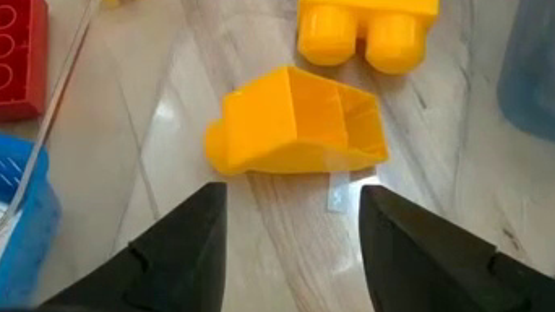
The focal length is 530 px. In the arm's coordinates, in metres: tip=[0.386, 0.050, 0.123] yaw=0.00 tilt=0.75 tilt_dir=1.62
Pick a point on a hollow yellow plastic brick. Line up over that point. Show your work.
Hollow yellow plastic brick: pixel (301, 122)
Where the gripper would land: (284, 273)
Gap right in the image ~ 0.006 m
Gap up in the image ~ 0.049 m
Image right, in the arm's axes = (cos(yaw), sin(yaw)) = (cos(0.00), sin(0.00)) = (1.000, 0.000)
Image up, in the arm's axes = (-sin(yaw), cos(yaw)) = (0.000, 1.000)
Move = gap right * image right + gap up * image up = 0.006 * (1.000, 0.000) + 0.049 * (0.000, 1.000) = (0.006, 0.049) m
Target = tip + move = (0.386, 0.050) + (0.006, 0.049) = (0.392, 0.099) m
Distance to move = sqrt(0.006**2 + 0.049**2) = 0.049 m
Lined up before the move (within 0.02 m)? 0.049 >= 0.02, so no
